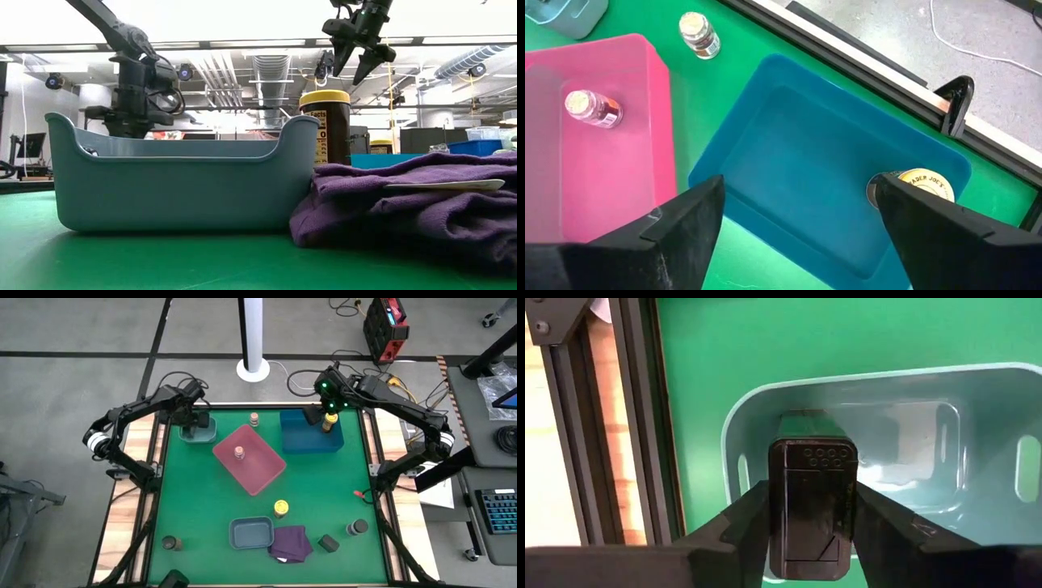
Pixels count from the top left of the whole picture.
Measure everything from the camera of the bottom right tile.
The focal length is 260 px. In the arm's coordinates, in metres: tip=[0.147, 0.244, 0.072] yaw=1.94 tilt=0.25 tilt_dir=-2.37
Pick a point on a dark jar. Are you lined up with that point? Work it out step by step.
Dark jar: pixel (813, 502)
Where the gripper would land: (810, 491)
Offset right in the picture ~ 0.001 m
Offset up in the picture ~ 0.001 m
Picture right, in the arm's axes = (cos(yaw), sin(yaw)) = (cos(1.94), sin(1.94)) = (-0.361, 0.933)
Picture up, in the arm's axes = (-sin(yaw), cos(yaw)) = (-0.933, -0.361)
Move = offset right * picture right + offset up * picture up = 0.001 * (-0.361, 0.933) + 0.001 * (-0.933, -0.361) = (-0.001, 0.001) m
Goal = tip + move = (0.147, 0.244) + (-0.001, 0.001) = (0.146, 0.245) m
Distance to move = sqrt((-0.001)**2 + 0.001**2) = 0.001 m
Lined up (within 0.02 m)? 0.001 < 0.02, so yes
